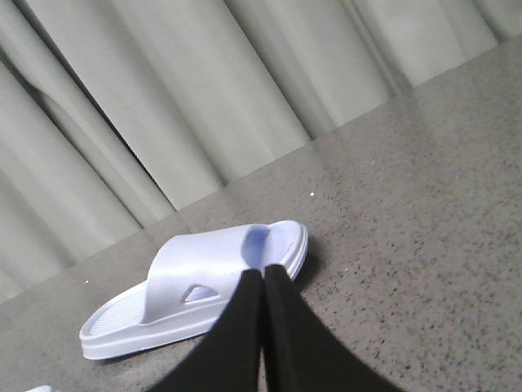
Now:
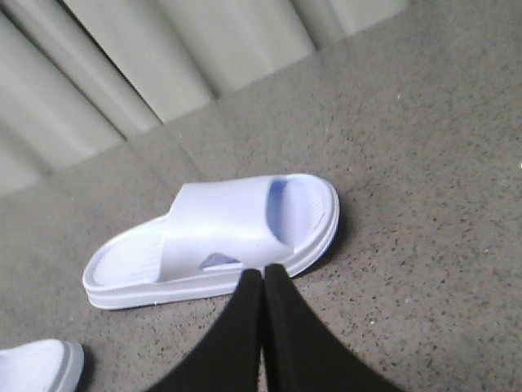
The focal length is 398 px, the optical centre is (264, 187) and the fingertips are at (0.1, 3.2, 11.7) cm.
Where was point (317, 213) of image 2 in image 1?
[288, 245]
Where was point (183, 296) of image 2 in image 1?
[168, 339]
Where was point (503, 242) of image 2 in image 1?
[448, 251]
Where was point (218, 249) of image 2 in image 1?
[198, 280]
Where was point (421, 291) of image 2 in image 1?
[375, 300]
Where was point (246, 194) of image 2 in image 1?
[226, 238]
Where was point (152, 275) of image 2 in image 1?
[139, 319]
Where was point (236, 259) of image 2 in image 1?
[214, 290]
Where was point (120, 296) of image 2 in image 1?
[110, 344]
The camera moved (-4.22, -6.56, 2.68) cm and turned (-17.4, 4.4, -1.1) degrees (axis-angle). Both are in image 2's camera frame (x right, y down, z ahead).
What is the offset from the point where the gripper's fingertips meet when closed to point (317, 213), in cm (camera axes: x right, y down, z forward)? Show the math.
Same point in image 1: (288, 245)
Lens distortion: small
Corrected for the turn = (288, 245) rotated by (17.4, -4.4, 1.1) degrees = (257, 123)
Disparity in y = 123 - 213 = -90 px
Pixels from centre = 123 - 187 = -64 px
Depth = (focal length · move down - pixels from centre · move ahead) / disparity = (398 · (-6.56) - (-64) · 2.68) / (-90) = (-2610.88 - (-171.52)) / (-90) = -2439.36 / (-90) = 27.1 cm
Right of the camera = (x - centre x) · depth / focal length = (317 - 264) · 27.1 / 398 = 3.6 cm
Down from the camera = (y - centre y) · depth / focal length = (213 - 187) · 27.1 / 398 = 1.8 cm
Offset = (right, down, depth) - fingertips = (3.6, 1.8, 27.1) - (0.1, 3.2, 11.7) = (3.5, -1.4, 15.4) cm
Between the fingers? no
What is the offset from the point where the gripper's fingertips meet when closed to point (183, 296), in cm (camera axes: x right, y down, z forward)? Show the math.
Same point in image 1: (168, 339)
Lens distortion: small
Corrected for the turn = (168, 339) rotated by (17.4, -4.4, 1.1) degrees = (140, 211)
Disparity in y = 211 - 296 = -85 px
Pixels from centre = 211 - 187 = 24 px
Depth = (focal length · move down - pixels from centre · move ahead) / disparity = (398 · (-6.56) - 24 · 2.68) / (-85) = (-2610.88 - 64.32) / (-85) = -2675.2 / (-85) = 31.5 cm
Right of the camera = (x - centre x) · depth / focal length = (183 - 264) · 31.5 / 398 = -6.4 cm
Down from the camera = (y - centre y) · depth / focal length = (296 - 187) · 31.5 / 398 = 8.6 cm
Offset = (right, down, depth) - fingertips = (-6.4, 8.6, 31.5) - (0.1, 3.2, 11.7) = (-6.5, 5.4, 19.8) cm
Between the fingers? no
